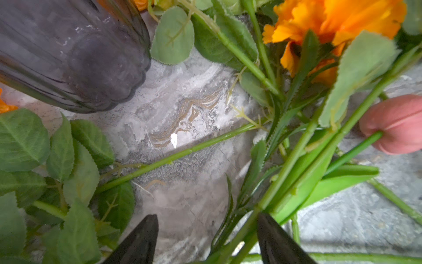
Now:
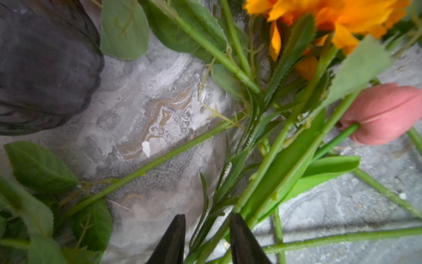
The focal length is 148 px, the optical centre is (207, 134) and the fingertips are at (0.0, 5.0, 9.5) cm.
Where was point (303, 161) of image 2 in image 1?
[324, 157]
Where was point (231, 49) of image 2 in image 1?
[259, 62]
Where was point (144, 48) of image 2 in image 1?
[186, 55]
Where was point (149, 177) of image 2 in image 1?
[173, 166]
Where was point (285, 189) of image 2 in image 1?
[305, 189]
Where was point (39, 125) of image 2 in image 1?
[95, 105]
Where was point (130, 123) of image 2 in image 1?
[163, 116]
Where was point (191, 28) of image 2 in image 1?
[229, 42]
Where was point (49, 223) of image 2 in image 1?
[90, 190]
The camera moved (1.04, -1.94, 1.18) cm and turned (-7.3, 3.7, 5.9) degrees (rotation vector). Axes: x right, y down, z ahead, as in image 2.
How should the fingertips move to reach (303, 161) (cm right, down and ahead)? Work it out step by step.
Match in image 1: (324, 157)
Lens distortion: small
With the camera's turn undone = (324, 157) rotated by (7.3, -3.7, -5.9) degrees = (309, 126)
Shift in y = 126 - 161 = -35 px
Pixels from centre = 126 - 134 = -8 px
Depth = (focal length × move down - pixels from centre × move ahead) / shift = (148 × (-1.94) - (-8) × 1.18) / (-35) = (-287.12 - (-9.44)) / (-35) = -277.68 / (-35) = 7.9 cm
Right of the camera = (x - centre x) × depth / focal length = (303 - 207) × 7.9 / 148 = 5.1 cm
Down from the camera = (y - centre y) × depth / focal length = (161 - 134) × 7.9 / 148 = 1.4 cm
Offset = (right, down, depth) - fingertips = (5.1, 1.4, 7.9) - (0.0, 5.0, 9.5) = (5.1, -3.6, -1.6) cm
Between the fingers? no
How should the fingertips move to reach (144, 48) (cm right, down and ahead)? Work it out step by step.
Match in image 1: (186, 55)
Lens distortion: small
With the camera's turn undone = (186, 55) rotated by (7.3, -3.7, -5.9) degrees = (164, 31)
Shift in x = 164 - 144 = 20 px
Pixels from centre = 164 - 207 = -43 px
Depth = (focal length × move right - pixels from centre × move ahead) / shift = (148 × 1.04 - (-43) × 1.18) / 20 = (153.92 - (-50.74)) / 20 = 204.66 / 20 = 10.2 cm
Right of the camera ≈ -4.3 cm
Down from the camera ≈ -5.6 cm
Offset = (right, down, depth) - fingertips = (-4.3, -5.6, 10.2) - (0.0, 5.0, 9.5) = (-4.3, -10.6, 0.7) cm
Between the fingers? no
